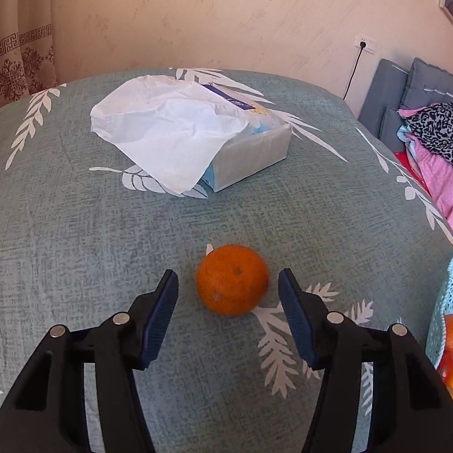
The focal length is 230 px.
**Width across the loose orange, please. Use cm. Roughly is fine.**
4

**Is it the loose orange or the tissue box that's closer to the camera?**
loose orange

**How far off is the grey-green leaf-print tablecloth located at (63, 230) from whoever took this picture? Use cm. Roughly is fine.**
14

